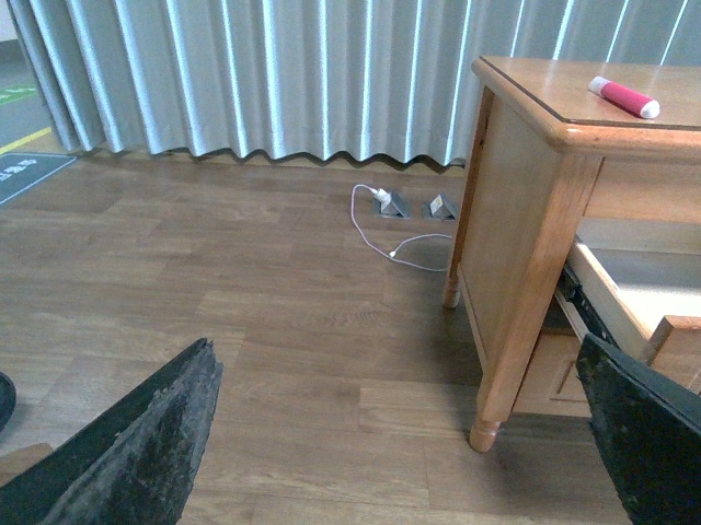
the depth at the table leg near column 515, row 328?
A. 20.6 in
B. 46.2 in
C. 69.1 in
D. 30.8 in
A
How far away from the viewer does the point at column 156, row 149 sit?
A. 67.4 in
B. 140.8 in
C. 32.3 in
A
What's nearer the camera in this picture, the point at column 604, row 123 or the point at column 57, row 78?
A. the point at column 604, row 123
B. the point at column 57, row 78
A
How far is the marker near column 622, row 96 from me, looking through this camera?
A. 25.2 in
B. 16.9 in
B
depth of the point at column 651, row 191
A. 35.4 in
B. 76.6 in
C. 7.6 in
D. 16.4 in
D
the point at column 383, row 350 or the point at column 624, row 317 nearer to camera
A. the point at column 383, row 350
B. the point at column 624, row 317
B
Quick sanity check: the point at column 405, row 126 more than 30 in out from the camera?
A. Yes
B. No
A
